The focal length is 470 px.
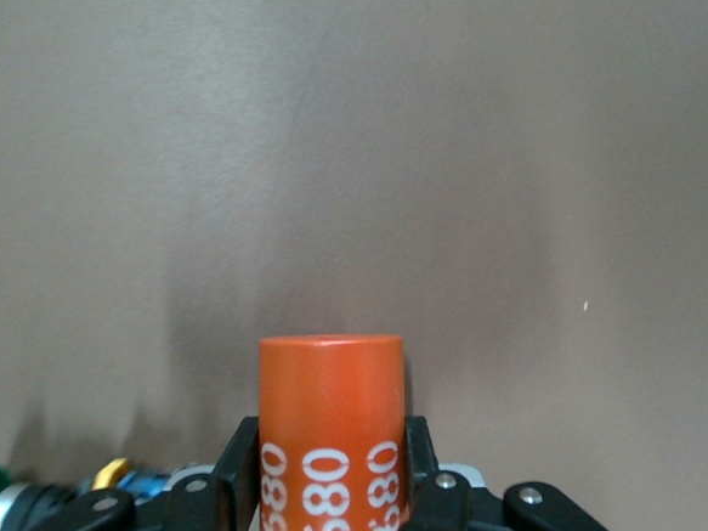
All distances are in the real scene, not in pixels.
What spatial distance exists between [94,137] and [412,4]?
0.14 metres

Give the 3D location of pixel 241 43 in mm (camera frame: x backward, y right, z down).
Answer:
(-183, -44, -87)

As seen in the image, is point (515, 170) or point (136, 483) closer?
point (136, 483)

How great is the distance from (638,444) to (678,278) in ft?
0.22

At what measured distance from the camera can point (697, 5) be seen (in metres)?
0.20

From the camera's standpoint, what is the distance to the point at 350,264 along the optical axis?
0.18 m

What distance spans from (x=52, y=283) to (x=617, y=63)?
23.7 centimetres

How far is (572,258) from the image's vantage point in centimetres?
18.2

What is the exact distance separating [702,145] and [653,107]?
1.00 inches

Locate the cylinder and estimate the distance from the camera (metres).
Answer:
(330, 434), 0.125 metres

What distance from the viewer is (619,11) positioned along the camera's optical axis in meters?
0.20

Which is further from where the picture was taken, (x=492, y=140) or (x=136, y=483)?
(x=492, y=140)

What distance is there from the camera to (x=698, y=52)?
19.5 centimetres

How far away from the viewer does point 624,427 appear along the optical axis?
0.575 feet

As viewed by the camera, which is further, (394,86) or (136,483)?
(394,86)

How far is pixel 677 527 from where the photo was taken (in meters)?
0.17

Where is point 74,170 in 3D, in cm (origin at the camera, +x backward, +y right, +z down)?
(-17.4, -10.3, -3.5)

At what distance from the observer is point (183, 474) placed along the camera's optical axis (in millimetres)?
155
